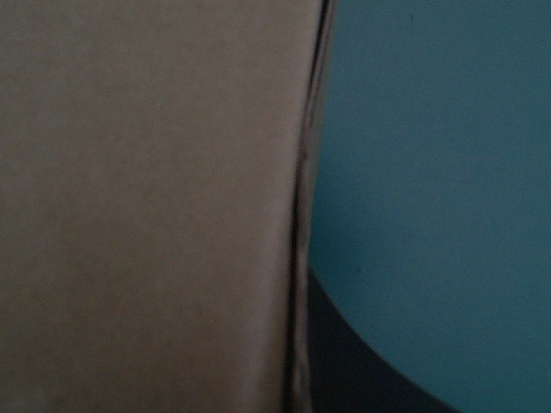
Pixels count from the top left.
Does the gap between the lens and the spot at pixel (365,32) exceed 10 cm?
yes

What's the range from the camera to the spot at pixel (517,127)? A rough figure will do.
28 cm, roughly.

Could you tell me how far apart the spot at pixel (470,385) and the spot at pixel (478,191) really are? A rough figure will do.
That's roughly 12 cm.

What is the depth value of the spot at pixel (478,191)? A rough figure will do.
Around 28 cm.

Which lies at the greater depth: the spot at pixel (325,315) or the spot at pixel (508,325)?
Looks like the spot at pixel (508,325).

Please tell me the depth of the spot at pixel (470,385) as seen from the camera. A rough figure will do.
Looks like 27 cm.

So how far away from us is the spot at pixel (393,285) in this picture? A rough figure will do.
About 28 cm from the camera.

